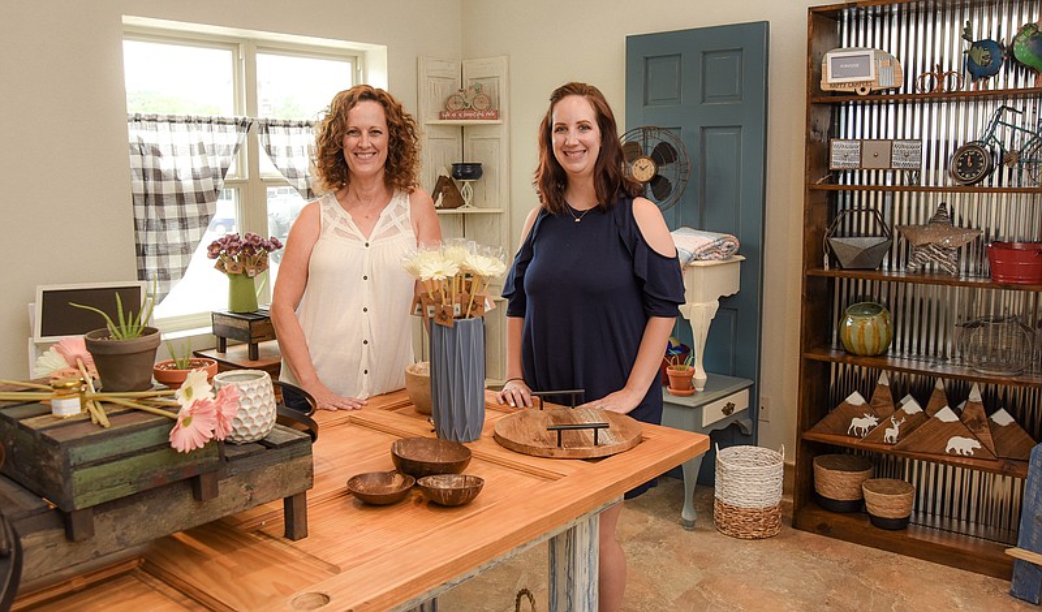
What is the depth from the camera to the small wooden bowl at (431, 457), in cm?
188.5
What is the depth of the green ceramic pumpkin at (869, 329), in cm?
400.8
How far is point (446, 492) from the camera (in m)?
1.720
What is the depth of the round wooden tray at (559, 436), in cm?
210.4
